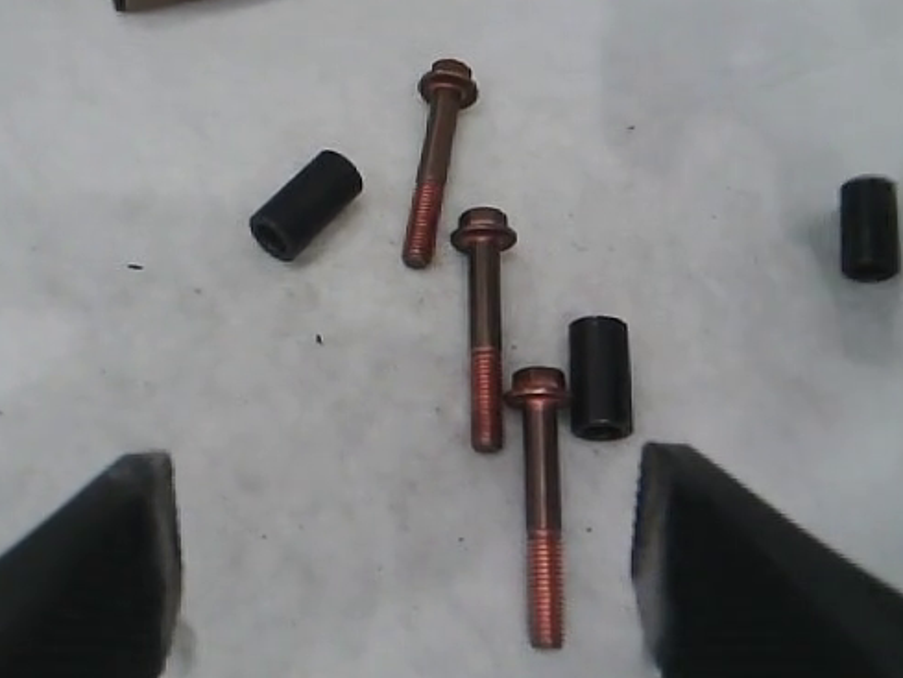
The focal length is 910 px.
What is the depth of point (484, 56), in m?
0.33
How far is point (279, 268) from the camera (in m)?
0.27
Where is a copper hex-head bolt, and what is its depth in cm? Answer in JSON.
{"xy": [538, 392], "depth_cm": 25.7}
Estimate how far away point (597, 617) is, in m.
0.25
